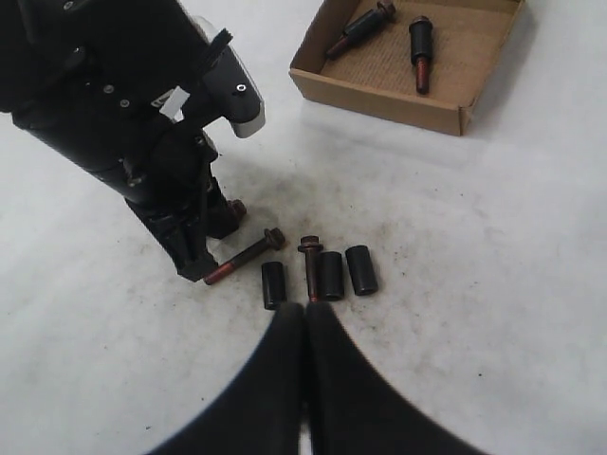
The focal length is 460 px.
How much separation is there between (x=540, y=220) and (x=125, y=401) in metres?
0.338

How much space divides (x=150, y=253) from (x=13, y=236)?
0.172 m

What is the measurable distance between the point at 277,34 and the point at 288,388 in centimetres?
45.6

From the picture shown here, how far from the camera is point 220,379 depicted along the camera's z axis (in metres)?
0.349

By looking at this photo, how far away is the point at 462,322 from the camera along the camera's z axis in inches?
12.36

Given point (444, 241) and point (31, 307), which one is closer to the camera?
point (444, 241)

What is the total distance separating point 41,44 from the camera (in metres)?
0.209

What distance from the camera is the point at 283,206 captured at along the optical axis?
395 millimetres

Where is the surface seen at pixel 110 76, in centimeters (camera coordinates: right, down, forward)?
(-9.7, -6.5, 23.3)

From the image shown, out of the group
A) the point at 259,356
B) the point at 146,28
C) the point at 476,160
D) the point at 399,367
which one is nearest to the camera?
the point at 259,356

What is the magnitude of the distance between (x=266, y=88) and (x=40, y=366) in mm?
322

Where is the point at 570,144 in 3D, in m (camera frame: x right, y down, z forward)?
(0.194, -0.045, 0.341)

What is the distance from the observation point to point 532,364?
0.955 ft

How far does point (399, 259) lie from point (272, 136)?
0.167 meters

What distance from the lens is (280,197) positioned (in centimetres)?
40.0

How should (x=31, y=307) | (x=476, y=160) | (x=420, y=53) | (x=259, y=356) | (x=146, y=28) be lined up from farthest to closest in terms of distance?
(x=31, y=307) → (x=420, y=53) → (x=476, y=160) → (x=146, y=28) → (x=259, y=356)

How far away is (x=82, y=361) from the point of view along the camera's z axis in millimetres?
393

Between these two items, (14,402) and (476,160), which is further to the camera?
(14,402)

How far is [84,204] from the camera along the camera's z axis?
1.534 feet

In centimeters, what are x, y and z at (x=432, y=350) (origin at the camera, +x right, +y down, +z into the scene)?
(8.6, 9.7, 31.2)

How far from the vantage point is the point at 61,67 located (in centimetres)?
22.0

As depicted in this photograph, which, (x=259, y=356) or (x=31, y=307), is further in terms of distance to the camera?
(x=31, y=307)

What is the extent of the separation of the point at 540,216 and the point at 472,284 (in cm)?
6.8
